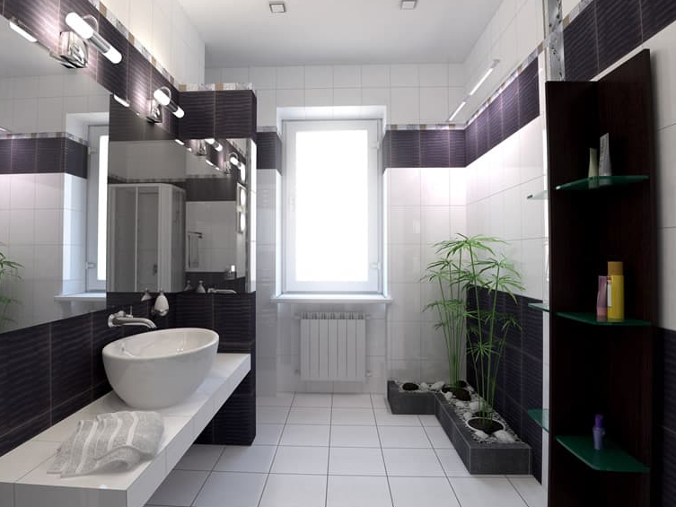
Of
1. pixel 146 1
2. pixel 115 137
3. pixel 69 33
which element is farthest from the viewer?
pixel 146 1

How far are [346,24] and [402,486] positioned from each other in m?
2.99

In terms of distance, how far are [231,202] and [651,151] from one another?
6.97 ft

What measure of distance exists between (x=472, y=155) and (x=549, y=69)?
1328mm

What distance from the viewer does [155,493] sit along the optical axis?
2.03 meters

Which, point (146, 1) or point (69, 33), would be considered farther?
point (146, 1)

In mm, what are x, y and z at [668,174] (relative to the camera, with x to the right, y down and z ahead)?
(1021, -245, 1322)

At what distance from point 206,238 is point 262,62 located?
71.6 inches

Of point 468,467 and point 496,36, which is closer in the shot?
point 468,467

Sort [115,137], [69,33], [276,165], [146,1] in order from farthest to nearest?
[276,165], [146,1], [115,137], [69,33]

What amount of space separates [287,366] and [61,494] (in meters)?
2.60

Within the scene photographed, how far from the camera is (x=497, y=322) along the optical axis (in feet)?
9.31

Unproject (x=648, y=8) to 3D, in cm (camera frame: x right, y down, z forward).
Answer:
(101, -80, 139)

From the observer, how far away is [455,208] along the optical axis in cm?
354

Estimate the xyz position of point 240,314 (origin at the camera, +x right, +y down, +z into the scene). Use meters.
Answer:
(-0.62, 0.39, 2.59)

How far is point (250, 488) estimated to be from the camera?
2119 millimetres

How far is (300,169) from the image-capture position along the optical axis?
380 cm

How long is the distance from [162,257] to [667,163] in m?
2.23

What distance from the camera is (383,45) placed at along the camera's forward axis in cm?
327

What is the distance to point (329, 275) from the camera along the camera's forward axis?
12.5 ft

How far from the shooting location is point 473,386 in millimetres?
3324

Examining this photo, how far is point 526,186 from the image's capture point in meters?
2.38

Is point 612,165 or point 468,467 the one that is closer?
point 612,165
